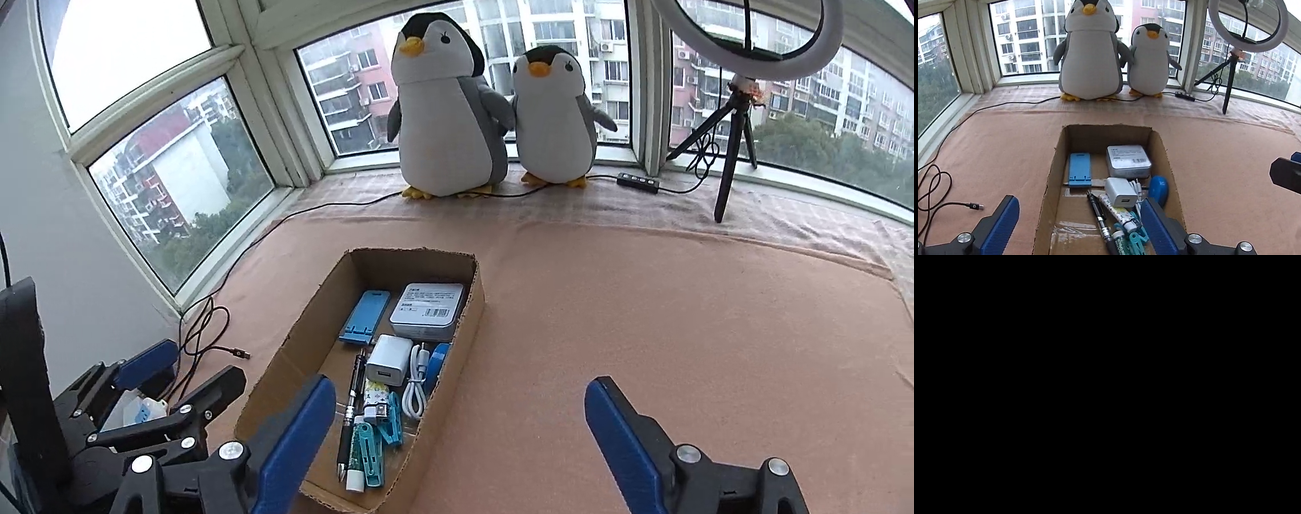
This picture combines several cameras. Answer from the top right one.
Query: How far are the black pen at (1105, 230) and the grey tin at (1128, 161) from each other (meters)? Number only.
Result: 0.118
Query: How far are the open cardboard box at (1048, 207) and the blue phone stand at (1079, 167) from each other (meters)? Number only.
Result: 0.113
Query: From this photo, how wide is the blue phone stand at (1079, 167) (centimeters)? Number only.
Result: 3.9
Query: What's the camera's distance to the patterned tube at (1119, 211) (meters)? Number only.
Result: 0.257
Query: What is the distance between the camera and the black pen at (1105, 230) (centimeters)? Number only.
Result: 24.7
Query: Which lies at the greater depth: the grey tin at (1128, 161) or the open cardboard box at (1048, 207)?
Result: grey tin
